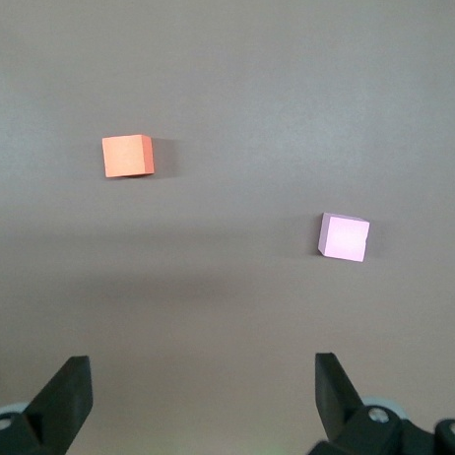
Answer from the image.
Input: What's the z-distance of the pink block at x=344, y=233 from the camera?
A. 114.5 cm
B. 57.3 cm
C. 162.0 cm
D. 81.0 cm
Output: B
Input: Tell me how far into the scene the orange block at x=127, y=155 sits, measured from the camera.
A. 57.7 cm
B. 26.9 cm
C. 124.1 cm
Output: A
Input: Does the pink block at x=344, y=233 stretch wider than 4.6 cm?
A. No
B. Yes
Output: B
Input: How much jaw opening does the orange block at x=127, y=155 require?
A. 4.2 cm
B. 7.1 cm
Output: B
